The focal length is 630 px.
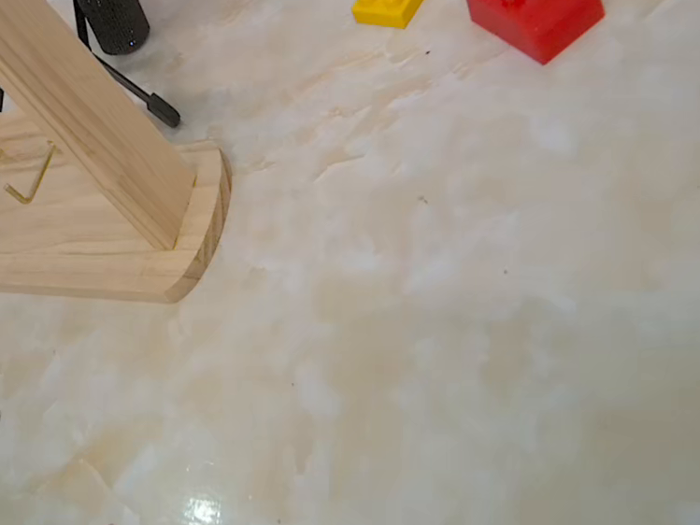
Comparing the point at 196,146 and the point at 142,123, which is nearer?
the point at 142,123

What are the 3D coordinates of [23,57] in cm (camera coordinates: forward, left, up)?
(21.0, 12.1, 7.1)

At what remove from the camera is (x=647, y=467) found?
0.224 meters

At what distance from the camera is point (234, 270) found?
307 mm

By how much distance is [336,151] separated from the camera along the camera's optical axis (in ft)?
1.049

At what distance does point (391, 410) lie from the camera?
0.254 meters

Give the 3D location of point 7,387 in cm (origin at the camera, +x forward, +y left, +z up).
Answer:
(32.2, 19.2, -6.6)

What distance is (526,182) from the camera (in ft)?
0.920

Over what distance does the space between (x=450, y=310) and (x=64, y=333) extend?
206mm

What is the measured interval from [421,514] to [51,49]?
211 mm

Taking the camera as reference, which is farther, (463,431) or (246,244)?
(246,244)

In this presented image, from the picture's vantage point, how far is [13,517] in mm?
283

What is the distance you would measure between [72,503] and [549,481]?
0.201 m

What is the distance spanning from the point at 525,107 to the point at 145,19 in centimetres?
26.9

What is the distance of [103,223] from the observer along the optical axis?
13.25 inches

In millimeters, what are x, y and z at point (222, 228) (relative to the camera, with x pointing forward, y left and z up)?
(318, 68, 17)

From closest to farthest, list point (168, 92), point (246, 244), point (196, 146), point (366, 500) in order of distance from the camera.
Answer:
point (366, 500), point (246, 244), point (196, 146), point (168, 92)

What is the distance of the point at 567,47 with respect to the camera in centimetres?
30.3

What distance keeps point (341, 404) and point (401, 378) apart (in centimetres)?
2.6

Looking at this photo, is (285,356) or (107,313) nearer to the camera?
(285,356)

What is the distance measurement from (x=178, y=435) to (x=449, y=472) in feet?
0.382

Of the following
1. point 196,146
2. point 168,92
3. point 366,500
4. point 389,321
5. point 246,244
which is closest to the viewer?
point 366,500

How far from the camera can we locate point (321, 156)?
321 mm
